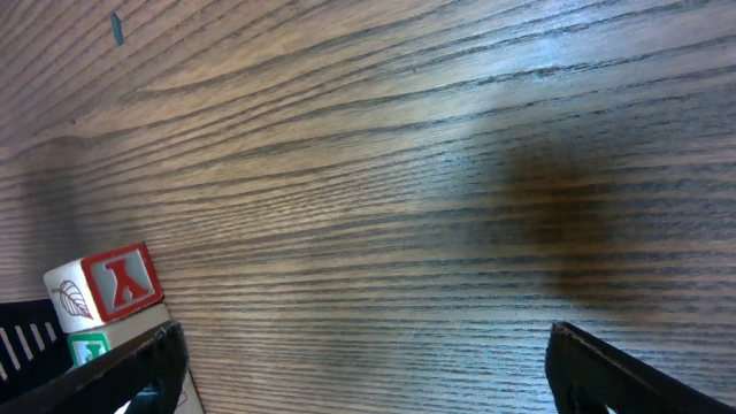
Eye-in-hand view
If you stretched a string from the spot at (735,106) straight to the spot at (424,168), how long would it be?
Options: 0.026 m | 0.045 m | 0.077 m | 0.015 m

0.077 m

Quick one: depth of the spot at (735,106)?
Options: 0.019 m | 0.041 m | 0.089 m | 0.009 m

0.089 m

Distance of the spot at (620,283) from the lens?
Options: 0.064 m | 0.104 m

0.104 m

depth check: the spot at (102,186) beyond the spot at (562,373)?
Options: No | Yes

Yes

